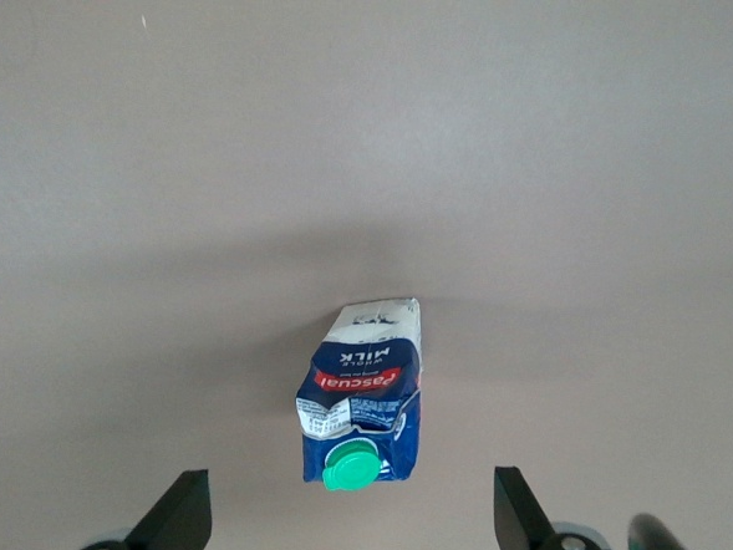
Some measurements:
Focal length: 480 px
how far is the milk in front of gripper along the direction its pointing
Give it in m. A rough figure will do. Answer: 0.11 m
